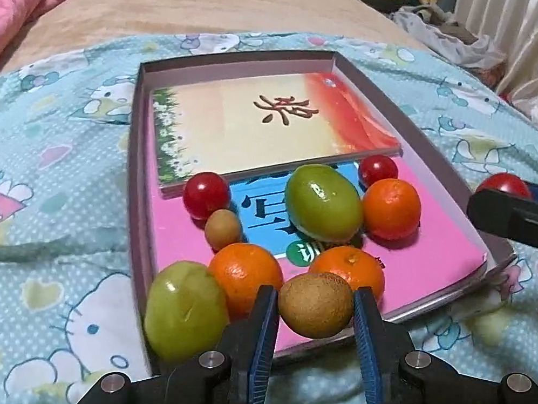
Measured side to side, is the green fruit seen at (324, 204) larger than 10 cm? Nope.
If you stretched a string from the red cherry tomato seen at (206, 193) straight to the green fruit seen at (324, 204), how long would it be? Approx. 7.1 cm.
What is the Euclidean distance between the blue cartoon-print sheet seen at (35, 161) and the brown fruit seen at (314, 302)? Approx. 25.9 cm.
